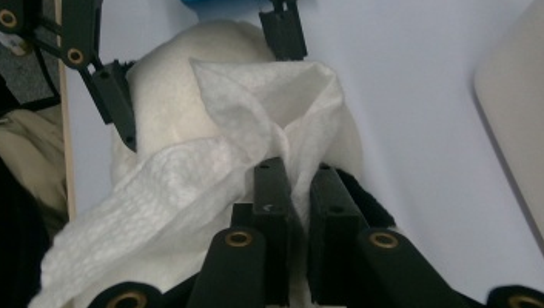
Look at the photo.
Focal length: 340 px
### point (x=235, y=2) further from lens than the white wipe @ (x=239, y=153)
yes

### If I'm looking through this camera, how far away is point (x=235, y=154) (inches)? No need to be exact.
Its depth is about 5 inches.

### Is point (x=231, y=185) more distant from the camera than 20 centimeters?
no

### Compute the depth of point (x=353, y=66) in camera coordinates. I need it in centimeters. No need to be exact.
29 centimeters from the camera.

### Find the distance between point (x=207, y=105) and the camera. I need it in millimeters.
I'd estimate 128 millimeters.

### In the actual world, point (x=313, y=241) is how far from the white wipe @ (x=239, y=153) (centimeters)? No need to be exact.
About 5 centimeters.

